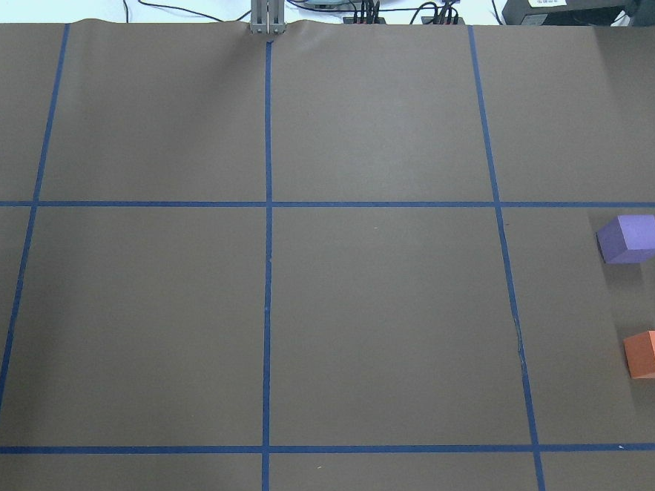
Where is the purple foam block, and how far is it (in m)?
(624, 239), 0.822 m
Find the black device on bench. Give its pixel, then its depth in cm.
(604, 12), 113.3 cm
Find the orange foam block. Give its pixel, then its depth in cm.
(651, 354), 75.9 cm
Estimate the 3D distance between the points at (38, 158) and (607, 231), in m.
0.992
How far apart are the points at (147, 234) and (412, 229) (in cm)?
45.6
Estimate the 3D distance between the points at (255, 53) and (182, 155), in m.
0.271
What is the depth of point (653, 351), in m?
0.755
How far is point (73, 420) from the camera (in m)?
0.768
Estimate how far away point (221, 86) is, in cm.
98.6
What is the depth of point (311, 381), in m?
0.795
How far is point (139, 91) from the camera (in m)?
0.982
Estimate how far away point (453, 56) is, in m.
1.022
